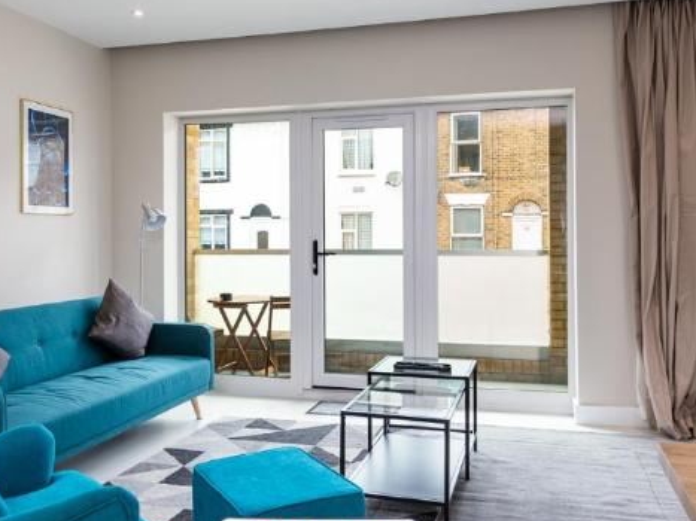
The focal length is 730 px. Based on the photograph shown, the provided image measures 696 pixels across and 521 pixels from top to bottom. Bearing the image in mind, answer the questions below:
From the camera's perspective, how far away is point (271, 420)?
185 inches

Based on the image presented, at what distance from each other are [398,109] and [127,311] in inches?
91.9

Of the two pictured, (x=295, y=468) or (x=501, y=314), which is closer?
(x=295, y=468)

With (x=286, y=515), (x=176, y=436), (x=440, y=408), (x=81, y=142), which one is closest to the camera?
(x=286, y=515)

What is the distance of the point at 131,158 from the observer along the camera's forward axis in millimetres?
5585

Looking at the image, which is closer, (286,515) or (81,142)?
(286,515)

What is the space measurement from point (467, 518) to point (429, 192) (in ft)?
8.44

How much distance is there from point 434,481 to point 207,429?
174 cm

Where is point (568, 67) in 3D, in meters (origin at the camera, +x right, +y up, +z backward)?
(1.41, 1.24, -4.71)

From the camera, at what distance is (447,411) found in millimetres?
3131

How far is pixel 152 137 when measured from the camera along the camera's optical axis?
218 inches

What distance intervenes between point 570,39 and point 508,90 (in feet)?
1.59

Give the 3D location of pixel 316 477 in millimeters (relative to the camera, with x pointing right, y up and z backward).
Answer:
(-104, -686, -2340)

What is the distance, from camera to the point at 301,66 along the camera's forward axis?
5197 millimetres

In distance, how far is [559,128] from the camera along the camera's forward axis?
4950mm

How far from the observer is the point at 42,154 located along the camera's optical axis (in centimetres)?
479

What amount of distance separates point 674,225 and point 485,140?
133cm

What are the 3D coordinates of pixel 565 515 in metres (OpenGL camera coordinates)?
(0.91, -1.07, -3.15)

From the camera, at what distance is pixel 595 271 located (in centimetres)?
469

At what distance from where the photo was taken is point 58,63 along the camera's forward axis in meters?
4.97

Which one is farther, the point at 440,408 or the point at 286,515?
the point at 440,408

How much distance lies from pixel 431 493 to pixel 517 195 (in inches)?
99.4

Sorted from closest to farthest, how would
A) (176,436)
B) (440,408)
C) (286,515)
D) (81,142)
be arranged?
1. (286,515)
2. (440,408)
3. (176,436)
4. (81,142)
